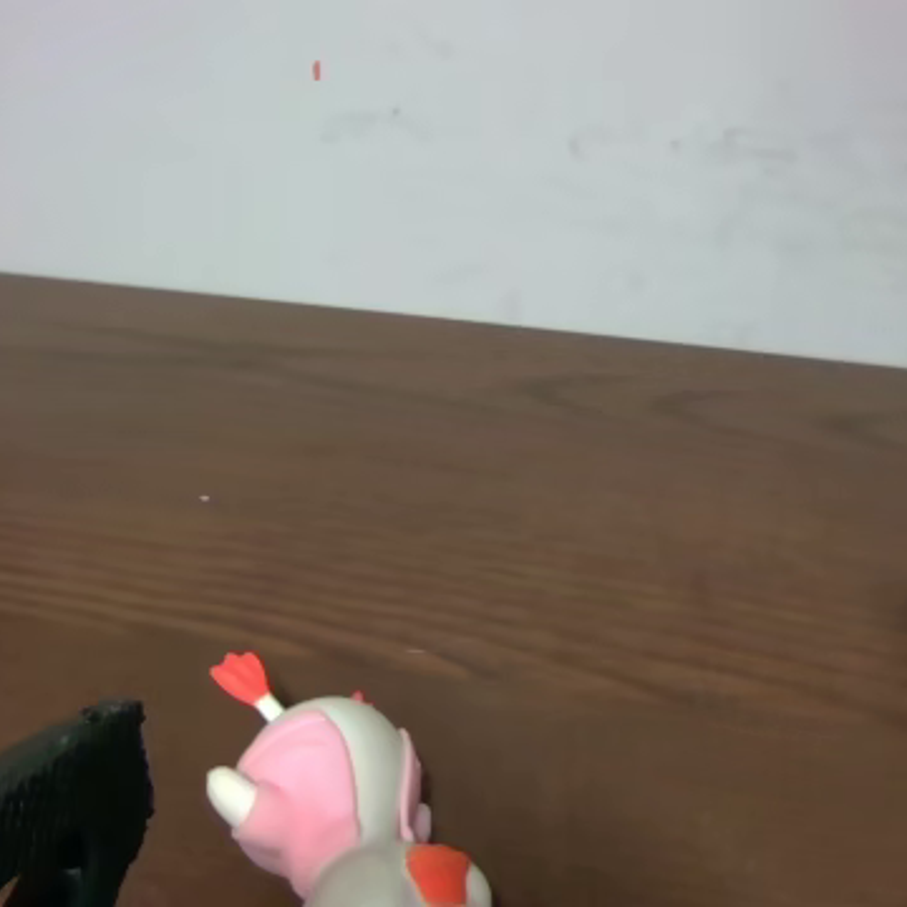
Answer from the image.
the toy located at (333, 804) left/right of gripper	left
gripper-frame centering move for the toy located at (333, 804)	left 5 cm, down 11 cm
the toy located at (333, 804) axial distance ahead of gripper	8 cm
